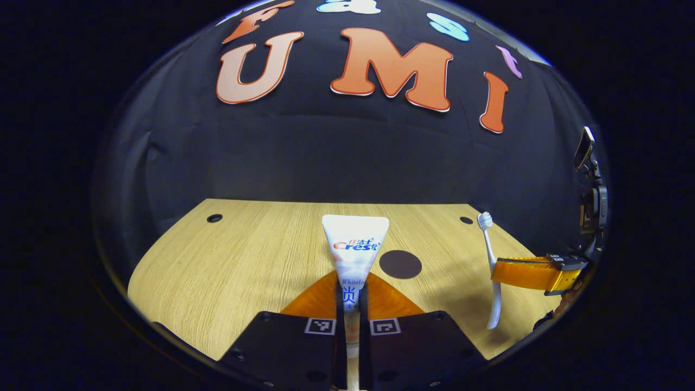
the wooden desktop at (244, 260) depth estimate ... 31.6 centimeters
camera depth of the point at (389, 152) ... 51.5 centimeters
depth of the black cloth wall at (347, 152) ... 50.4 centimeters
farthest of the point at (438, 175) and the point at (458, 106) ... the point at (438, 175)
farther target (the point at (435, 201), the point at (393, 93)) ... the point at (435, 201)
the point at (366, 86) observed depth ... 38.5 centimeters
